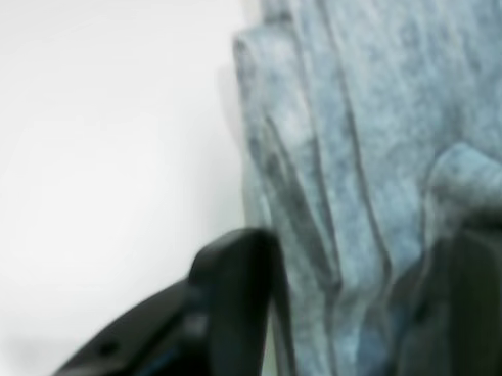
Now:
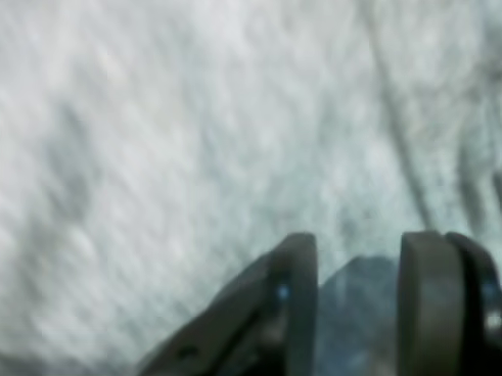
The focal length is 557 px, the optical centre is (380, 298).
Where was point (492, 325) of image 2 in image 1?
on the gripper
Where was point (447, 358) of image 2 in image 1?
on the gripper
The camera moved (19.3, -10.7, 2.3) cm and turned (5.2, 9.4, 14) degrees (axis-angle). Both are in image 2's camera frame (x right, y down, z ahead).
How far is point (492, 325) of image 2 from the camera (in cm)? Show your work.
Same point in image 1: it moves with the camera, so can't triangulate
Depth by eye: about 8.6 cm
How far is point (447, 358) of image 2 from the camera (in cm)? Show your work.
Same point in image 1: it moves with the camera, so can't triangulate
Depth by eye: about 8.8 cm
